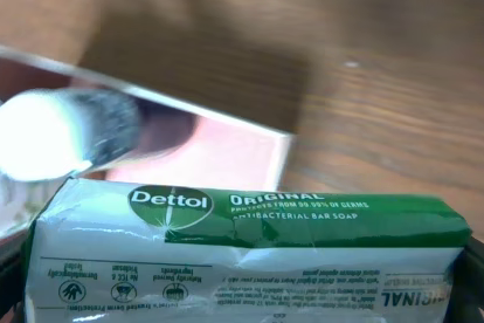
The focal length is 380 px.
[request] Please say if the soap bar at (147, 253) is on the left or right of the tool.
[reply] left
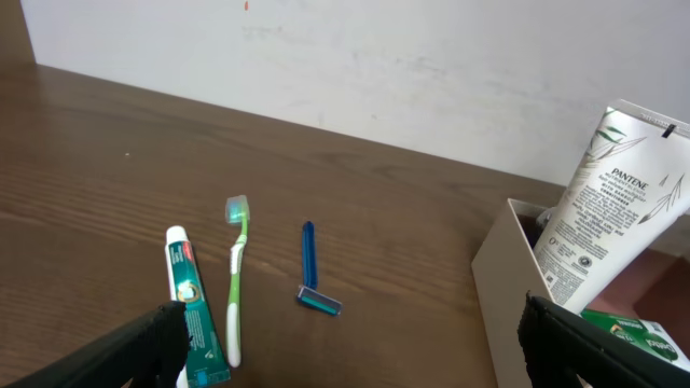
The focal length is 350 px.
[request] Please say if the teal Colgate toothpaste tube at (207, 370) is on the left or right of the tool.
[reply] left
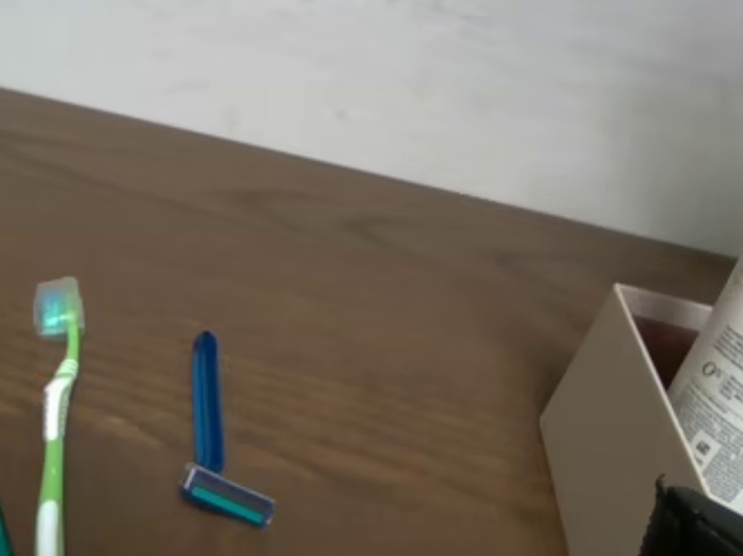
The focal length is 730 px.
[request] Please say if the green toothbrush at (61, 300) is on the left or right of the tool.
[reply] left
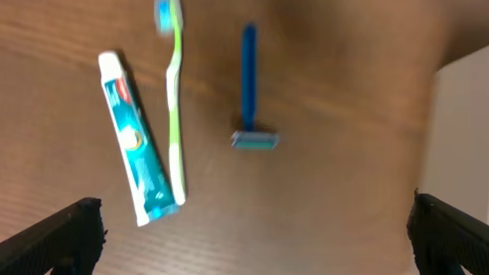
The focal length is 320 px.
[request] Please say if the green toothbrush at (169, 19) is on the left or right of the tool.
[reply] left
